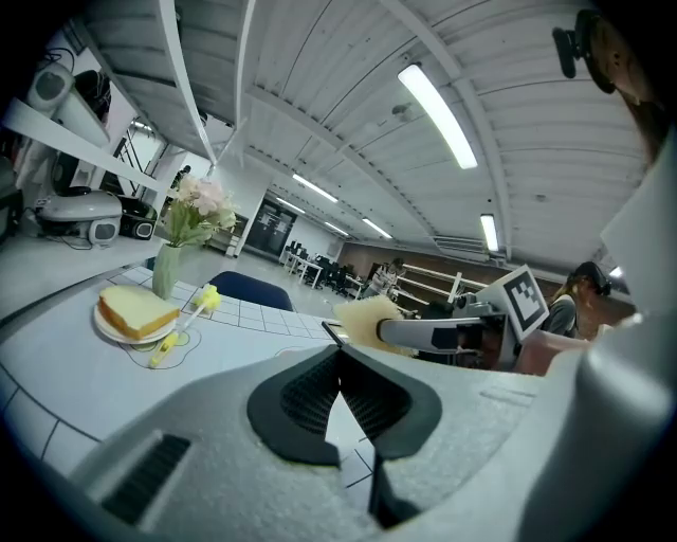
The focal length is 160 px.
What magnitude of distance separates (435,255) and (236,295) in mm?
4725

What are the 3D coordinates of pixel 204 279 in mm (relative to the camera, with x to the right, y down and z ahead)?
(-2088, 198, 2062)

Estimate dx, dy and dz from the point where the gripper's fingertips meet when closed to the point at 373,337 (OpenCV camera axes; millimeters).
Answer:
(29, 20, 49)

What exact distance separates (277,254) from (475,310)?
16.813 feet

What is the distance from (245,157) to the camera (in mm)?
3357

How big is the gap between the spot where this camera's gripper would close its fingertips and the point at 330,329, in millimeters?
463

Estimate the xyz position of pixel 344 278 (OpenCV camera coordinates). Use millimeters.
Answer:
(160, 335, 4585)

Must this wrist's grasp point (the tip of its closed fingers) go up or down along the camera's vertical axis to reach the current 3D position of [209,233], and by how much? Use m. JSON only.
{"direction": "up", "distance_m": 0.127}

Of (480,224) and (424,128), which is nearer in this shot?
(424,128)

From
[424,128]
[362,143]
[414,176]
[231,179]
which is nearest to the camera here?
[424,128]

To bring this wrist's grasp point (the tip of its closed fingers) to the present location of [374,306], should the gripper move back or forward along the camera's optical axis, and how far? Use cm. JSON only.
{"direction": "forward", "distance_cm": 6.3}

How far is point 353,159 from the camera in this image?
2389mm

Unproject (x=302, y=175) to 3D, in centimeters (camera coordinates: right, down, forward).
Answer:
(-95.0, -238.6, 375.0)

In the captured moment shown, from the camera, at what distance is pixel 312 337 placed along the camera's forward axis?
1.488ft

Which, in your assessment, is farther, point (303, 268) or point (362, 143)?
point (303, 268)

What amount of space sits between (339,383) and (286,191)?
535.8cm

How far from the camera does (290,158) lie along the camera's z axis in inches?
125.61

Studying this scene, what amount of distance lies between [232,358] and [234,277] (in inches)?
14.26

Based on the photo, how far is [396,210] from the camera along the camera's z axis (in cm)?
365.1

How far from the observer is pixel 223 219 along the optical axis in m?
0.285

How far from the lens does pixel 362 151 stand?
232.8 cm

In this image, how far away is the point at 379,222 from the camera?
4522 mm

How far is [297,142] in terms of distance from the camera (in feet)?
8.425

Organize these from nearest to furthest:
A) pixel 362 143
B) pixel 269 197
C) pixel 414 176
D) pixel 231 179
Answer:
pixel 362 143, pixel 414 176, pixel 231 179, pixel 269 197

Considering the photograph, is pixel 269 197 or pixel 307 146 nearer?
pixel 307 146

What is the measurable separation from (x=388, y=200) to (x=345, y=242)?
2064 mm

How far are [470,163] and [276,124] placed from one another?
3.037 meters
